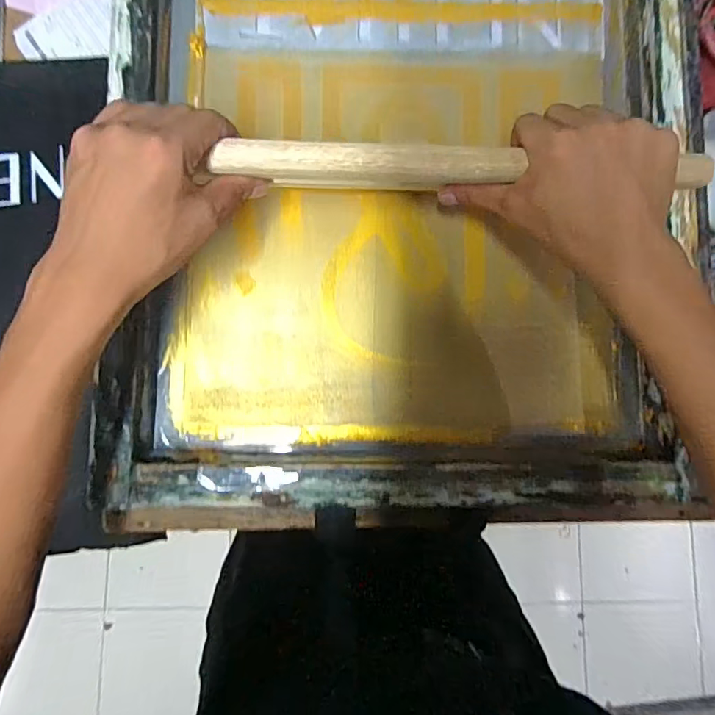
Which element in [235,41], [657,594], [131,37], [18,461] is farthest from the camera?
[657,594]

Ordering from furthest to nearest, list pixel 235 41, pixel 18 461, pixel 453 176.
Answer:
pixel 235 41, pixel 453 176, pixel 18 461

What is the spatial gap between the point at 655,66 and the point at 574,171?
20.0 cm

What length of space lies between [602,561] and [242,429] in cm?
137.3

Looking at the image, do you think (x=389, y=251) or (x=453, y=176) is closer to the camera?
(x=453, y=176)

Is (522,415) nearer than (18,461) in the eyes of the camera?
No

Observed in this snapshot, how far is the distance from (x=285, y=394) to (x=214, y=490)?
8.7 cm

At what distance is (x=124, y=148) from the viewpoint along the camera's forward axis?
244mm

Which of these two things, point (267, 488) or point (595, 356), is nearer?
point (267, 488)

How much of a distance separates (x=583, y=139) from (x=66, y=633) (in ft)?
5.349

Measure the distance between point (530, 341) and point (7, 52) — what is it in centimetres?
64.8

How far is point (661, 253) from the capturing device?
279 millimetres

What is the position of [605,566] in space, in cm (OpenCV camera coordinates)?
(67.5, 55.1, 143.7)

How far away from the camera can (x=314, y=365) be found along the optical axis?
40.4 centimetres

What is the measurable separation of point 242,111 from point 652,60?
0.338m

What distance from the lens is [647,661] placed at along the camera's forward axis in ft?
4.515

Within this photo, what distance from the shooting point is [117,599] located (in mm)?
1317

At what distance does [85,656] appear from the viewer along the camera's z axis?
138.5 cm

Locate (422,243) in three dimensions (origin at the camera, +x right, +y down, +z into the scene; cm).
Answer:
(5.4, -9.9, 40.4)

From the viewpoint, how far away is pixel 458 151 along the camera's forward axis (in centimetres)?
29.0

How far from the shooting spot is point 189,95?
1.272ft

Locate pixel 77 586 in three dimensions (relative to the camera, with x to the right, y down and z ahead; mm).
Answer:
(-792, 626, 1495)

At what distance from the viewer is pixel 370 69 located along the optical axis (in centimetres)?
39.5
